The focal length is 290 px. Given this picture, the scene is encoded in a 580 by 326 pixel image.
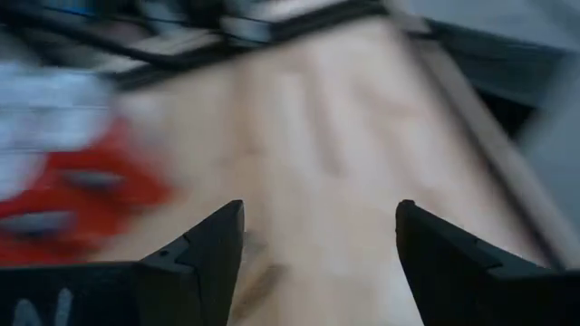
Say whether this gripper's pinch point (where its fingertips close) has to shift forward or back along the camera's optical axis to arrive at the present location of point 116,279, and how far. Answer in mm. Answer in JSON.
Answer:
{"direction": "back", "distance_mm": 71}

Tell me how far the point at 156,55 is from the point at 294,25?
0.337m

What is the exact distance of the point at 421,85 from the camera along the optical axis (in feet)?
1.784

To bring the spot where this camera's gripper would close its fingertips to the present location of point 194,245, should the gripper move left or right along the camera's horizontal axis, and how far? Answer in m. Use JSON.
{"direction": "left", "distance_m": 0.033}

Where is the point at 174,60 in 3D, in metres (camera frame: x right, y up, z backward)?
(-0.284, 0.249, -0.698)

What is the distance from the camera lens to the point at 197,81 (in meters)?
0.693

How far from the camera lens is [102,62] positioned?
0.721 meters

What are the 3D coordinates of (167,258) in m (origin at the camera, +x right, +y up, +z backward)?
(-0.026, -0.020, -0.061)

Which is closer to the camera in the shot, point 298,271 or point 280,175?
point 298,271

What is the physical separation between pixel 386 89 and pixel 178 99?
45.3 centimetres

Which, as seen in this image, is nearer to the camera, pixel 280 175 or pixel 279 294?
pixel 279 294

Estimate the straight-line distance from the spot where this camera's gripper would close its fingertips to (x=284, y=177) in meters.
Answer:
0.385

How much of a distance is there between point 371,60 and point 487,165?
12.33 inches

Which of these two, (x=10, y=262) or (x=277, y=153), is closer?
(x=10, y=262)

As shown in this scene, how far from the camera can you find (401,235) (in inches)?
3.84

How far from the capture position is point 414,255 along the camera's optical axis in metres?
0.088

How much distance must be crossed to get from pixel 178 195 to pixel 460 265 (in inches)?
19.93

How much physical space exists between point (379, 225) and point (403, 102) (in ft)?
0.804

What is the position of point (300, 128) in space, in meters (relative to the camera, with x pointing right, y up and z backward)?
(0.014, 0.067, -0.545)

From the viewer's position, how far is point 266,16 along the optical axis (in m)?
0.756

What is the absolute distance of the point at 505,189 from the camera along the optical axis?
0.403m

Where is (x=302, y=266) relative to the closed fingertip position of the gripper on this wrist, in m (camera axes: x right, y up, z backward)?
(0.002, -0.123, -0.293)

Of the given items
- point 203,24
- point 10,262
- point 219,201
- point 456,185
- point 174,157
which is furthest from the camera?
point 203,24

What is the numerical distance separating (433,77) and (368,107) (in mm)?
168

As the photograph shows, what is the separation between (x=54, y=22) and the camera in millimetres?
580

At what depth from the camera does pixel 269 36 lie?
27.88 inches

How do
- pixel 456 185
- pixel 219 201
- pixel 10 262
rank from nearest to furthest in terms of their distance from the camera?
pixel 10 262 → pixel 456 185 → pixel 219 201
